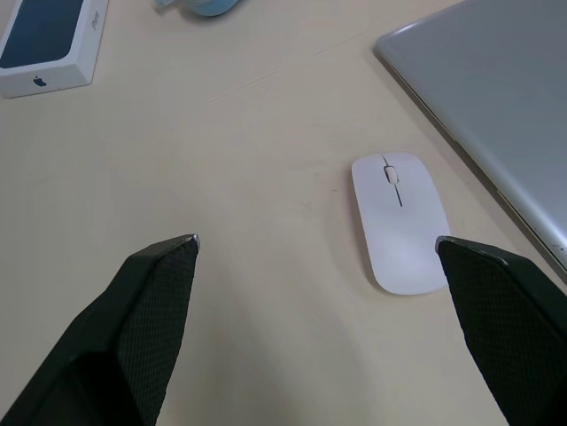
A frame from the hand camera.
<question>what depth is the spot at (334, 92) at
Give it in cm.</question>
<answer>30.7 centimetres.</answer>
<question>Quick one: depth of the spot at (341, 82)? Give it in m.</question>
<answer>0.312 metres.</answer>
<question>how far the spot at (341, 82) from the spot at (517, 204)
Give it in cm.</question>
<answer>17.3 centimetres.</answer>
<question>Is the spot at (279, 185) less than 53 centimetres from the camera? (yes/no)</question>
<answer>Yes.</answer>
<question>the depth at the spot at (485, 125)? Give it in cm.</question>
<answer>26.2 centimetres.</answer>
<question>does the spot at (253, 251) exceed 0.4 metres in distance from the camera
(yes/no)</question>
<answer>No.</answer>
